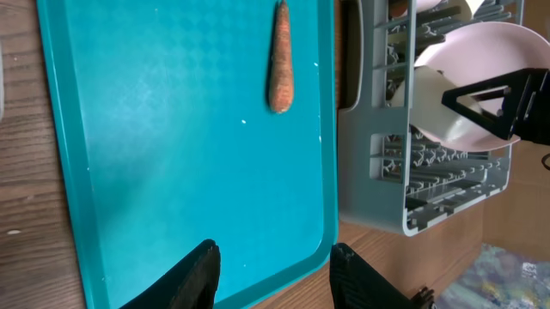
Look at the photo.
In the gripper's forward direction, the gap from the tips to the teal tray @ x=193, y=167 measures seventeen centimetres.
Measured against the claw, the teal tray lies left.
